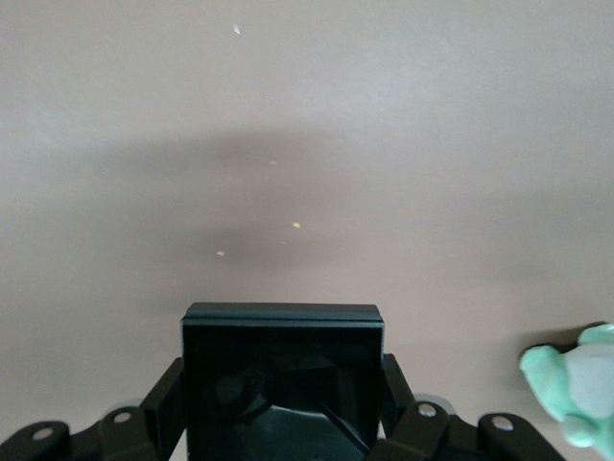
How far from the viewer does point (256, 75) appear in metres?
0.320

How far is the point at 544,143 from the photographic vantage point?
332 millimetres

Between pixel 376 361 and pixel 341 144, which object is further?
pixel 341 144

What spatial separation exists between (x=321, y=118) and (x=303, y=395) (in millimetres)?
253

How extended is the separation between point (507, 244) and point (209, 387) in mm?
325

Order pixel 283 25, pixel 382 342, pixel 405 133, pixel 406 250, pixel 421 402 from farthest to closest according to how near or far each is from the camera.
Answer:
pixel 406 250 > pixel 405 133 > pixel 283 25 > pixel 382 342 > pixel 421 402

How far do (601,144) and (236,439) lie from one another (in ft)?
1.252

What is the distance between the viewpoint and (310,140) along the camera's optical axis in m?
0.337

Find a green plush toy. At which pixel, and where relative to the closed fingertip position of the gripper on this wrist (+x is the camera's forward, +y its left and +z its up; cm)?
[574, 382], offset (17.0, -25.2, -7.7)

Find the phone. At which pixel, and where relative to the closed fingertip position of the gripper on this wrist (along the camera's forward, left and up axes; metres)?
[281,371], offset (-0.029, -0.001, 0.009)

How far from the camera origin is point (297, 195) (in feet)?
1.155

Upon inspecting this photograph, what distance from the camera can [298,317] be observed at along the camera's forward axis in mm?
133

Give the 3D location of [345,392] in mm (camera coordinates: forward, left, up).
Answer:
(135, -13, -58)

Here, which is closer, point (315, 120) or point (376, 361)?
point (376, 361)

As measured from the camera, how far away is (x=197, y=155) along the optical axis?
1.122 ft

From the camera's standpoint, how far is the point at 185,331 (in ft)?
0.434

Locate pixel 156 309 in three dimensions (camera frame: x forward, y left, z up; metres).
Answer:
(0.390, 0.161, -0.082)

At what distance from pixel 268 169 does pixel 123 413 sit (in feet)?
0.863

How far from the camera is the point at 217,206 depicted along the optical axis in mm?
356
